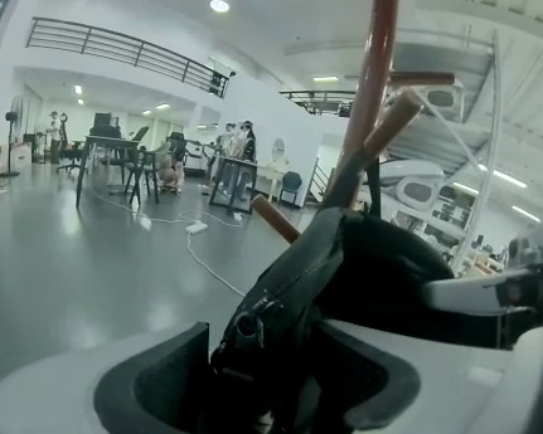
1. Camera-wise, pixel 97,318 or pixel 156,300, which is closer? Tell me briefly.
The nearer one is pixel 97,318.
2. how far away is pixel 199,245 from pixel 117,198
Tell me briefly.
Close to 1.55 m.
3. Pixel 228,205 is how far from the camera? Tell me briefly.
The depth is 2.63 m.
